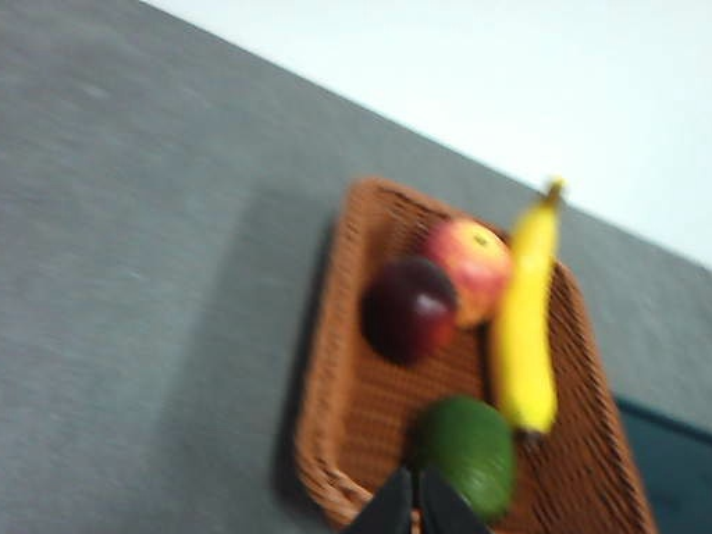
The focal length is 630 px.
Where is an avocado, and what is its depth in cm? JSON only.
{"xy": [459, 434], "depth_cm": 32.0}
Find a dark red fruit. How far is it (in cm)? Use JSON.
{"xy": [410, 302], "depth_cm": 37.7}
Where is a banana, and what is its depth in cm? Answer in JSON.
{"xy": [522, 371], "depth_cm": 40.3}
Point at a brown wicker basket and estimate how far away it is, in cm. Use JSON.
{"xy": [577, 524], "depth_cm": 35.6}
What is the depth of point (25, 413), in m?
0.285
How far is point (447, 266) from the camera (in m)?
0.418
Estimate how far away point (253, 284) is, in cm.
41.4
